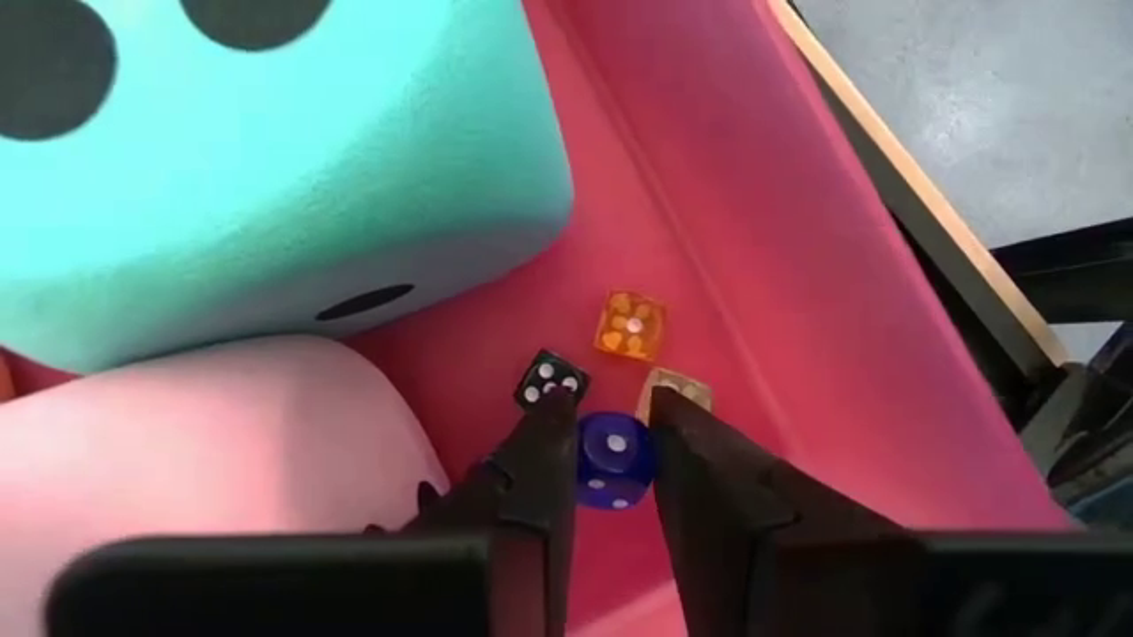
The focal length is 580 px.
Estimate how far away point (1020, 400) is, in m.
0.121
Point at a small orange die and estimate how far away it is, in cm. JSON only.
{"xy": [631, 328], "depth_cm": 13.4}
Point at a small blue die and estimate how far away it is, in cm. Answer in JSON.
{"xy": [615, 443], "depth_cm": 9.9}
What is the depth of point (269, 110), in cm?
6.1
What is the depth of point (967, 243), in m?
0.127
